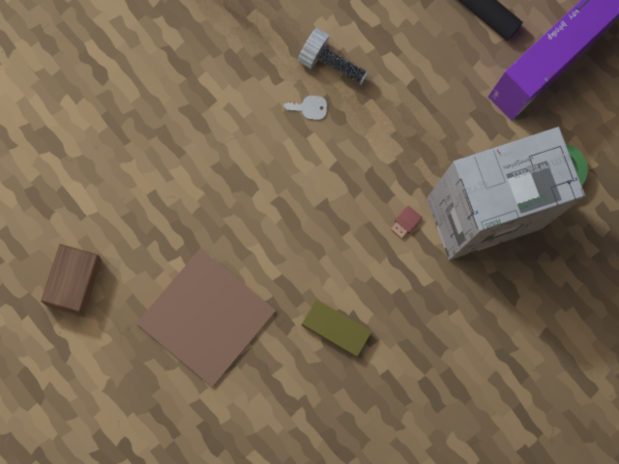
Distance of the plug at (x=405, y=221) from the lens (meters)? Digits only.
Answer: 1.25
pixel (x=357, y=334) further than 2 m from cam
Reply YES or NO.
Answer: NO.
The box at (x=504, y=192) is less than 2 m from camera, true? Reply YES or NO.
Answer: YES.
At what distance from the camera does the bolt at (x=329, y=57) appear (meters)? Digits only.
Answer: 1.26
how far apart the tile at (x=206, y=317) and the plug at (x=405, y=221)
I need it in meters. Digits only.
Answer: 0.22
